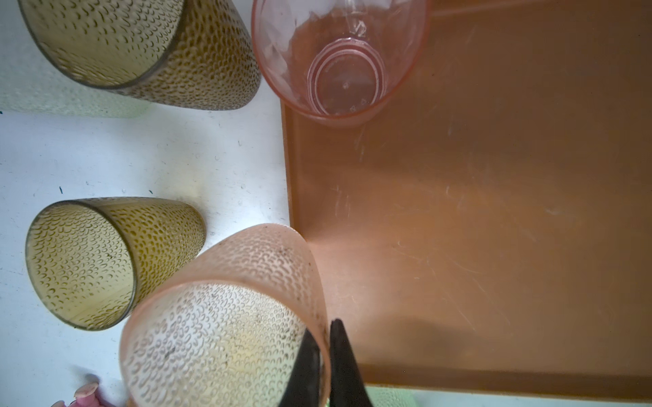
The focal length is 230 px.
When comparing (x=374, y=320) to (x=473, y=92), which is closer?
(x=473, y=92)

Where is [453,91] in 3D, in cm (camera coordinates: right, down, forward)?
(8.9, -7.1, 15.9)

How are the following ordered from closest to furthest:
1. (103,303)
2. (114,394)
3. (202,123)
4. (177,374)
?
(177,374), (103,303), (202,123), (114,394)

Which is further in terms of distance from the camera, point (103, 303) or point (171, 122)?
point (171, 122)

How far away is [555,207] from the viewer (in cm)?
16.1

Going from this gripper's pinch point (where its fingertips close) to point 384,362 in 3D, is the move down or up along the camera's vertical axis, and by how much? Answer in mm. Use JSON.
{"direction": "down", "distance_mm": 80}

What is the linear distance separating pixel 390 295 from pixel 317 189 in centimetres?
10.0

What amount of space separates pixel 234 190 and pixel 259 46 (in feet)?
0.389

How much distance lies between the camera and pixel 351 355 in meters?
0.073

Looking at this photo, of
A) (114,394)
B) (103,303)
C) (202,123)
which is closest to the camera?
(103,303)

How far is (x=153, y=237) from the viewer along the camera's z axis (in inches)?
5.53

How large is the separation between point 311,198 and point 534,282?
0.176 metres

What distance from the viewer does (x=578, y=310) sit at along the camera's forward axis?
0.552 feet

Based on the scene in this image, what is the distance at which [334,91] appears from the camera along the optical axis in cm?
17.0

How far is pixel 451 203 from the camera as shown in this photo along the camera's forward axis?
0.557 ft

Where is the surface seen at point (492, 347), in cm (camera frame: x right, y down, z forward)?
(13.3, 11.0, 18.1)

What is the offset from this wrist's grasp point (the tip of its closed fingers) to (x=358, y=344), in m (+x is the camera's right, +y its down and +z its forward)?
(0.030, 0.066, 0.102)

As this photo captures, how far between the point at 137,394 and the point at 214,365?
0.030 meters

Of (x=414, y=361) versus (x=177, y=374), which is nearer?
(x=177, y=374)

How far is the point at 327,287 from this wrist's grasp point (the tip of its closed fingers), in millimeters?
99

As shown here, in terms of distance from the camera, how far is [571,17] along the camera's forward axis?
5.70 inches

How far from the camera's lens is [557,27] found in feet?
0.480

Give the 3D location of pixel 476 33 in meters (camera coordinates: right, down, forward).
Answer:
(0.101, -0.105, 0.153)

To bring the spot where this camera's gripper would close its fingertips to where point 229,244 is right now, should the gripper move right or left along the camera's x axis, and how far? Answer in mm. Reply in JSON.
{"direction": "left", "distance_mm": 41}

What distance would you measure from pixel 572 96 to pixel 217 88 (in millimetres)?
225

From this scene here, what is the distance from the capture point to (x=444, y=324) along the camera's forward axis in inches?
7.23

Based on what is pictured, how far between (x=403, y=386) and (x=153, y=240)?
21.3cm
